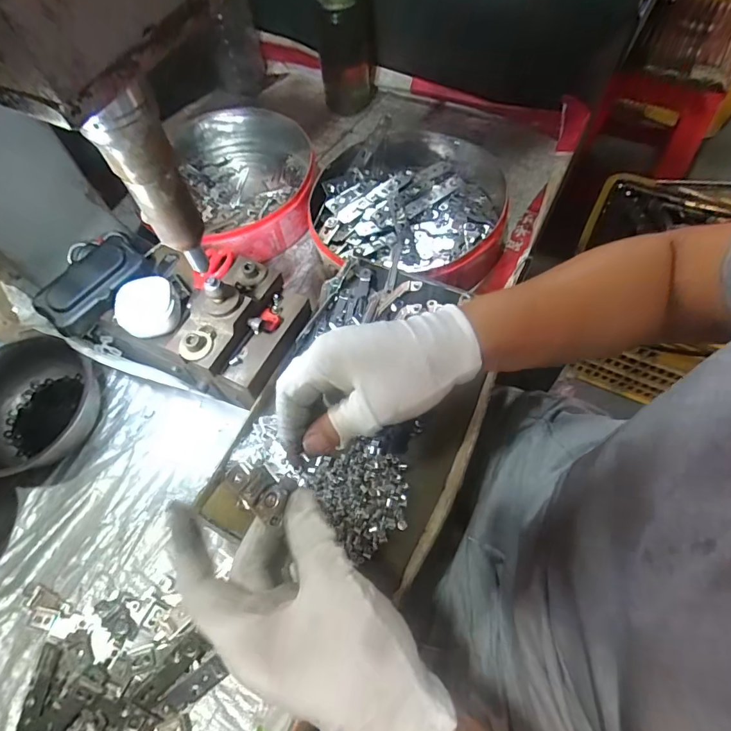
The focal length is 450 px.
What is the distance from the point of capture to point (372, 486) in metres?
0.36

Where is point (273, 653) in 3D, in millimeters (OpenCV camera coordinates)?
(-42, 131, 194)

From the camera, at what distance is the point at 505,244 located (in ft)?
1.98

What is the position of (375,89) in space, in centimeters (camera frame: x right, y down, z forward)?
(1.5, -43.5, 74.7)

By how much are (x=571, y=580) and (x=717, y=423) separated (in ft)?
0.54

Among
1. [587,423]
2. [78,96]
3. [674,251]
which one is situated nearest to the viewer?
[78,96]

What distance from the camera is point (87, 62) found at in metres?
0.19

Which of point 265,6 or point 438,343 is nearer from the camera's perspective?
point 438,343

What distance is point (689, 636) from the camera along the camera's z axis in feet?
0.72

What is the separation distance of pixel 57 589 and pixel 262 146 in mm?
642

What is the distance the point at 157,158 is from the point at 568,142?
24.03 inches

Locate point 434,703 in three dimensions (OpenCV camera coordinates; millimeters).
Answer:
(31, 155, 196)

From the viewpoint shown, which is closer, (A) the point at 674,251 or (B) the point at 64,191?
(A) the point at 674,251

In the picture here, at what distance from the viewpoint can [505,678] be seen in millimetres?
406

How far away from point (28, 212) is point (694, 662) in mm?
609

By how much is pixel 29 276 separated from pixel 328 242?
32.4 cm

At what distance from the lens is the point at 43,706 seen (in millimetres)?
357

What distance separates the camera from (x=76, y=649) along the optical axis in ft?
1.22

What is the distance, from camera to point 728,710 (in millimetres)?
194

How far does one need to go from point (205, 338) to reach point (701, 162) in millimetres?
2317

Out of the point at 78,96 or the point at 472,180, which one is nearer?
the point at 78,96

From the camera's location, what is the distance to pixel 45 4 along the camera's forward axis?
16.8 cm

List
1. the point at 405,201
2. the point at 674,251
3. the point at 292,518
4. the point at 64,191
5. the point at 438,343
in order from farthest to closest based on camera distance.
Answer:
the point at 405,201 → the point at 64,191 → the point at 674,251 → the point at 438,343 → the point at 292,518
